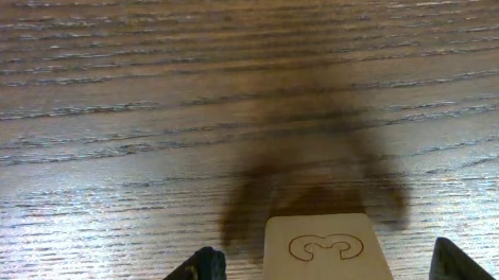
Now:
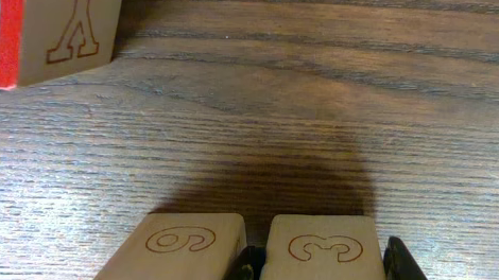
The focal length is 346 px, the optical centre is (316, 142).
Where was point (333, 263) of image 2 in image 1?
moved
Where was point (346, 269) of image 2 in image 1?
moved
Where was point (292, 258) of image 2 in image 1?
moved
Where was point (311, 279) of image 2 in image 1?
moved
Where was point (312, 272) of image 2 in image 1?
moved
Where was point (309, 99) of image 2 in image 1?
out of view
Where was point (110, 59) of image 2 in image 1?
out of view
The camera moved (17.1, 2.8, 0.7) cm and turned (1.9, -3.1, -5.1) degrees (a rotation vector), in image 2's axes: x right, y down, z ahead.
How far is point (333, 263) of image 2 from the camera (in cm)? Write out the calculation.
In image 1: it moved, so can't triangulate
Depth by eye ≈ 8.1 cm
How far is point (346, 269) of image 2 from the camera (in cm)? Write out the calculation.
In image 1: it moved, so can't triangulate
Depth by eye ≈ 7.9 cm
